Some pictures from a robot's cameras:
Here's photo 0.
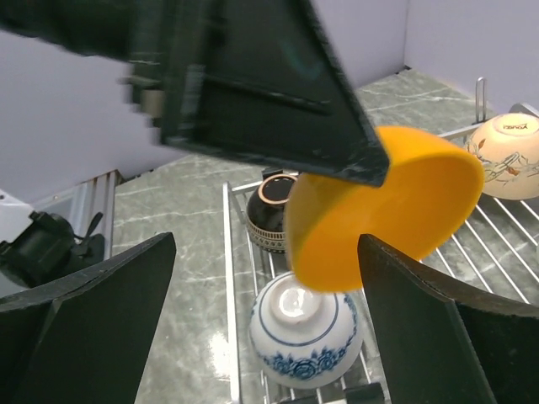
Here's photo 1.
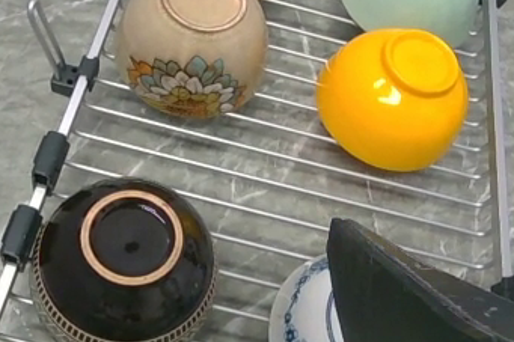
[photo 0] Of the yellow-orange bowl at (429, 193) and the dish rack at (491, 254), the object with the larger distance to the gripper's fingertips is the dish rack.
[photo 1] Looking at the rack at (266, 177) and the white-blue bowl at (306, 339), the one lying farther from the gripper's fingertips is the rack.
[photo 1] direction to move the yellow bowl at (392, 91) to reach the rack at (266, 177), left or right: left
